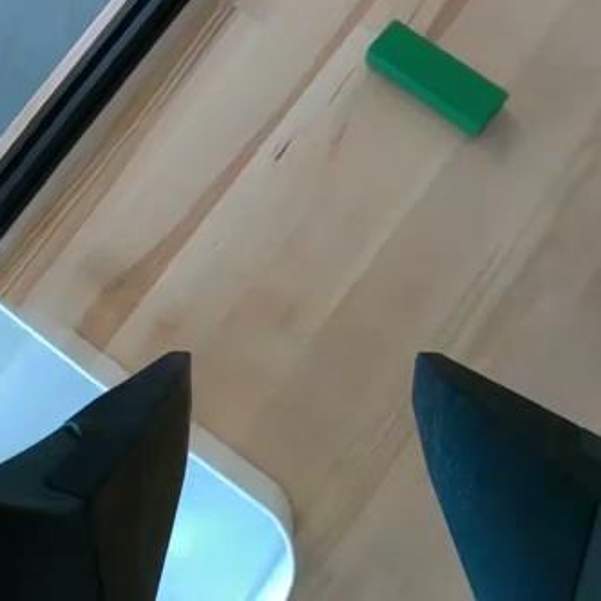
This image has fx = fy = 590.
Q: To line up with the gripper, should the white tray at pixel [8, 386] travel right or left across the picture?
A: Right.
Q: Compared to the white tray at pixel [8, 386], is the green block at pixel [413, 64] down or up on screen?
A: Up.
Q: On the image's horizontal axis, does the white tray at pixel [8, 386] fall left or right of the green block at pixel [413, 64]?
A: Left.
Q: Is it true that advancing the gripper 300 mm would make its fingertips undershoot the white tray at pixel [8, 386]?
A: No.
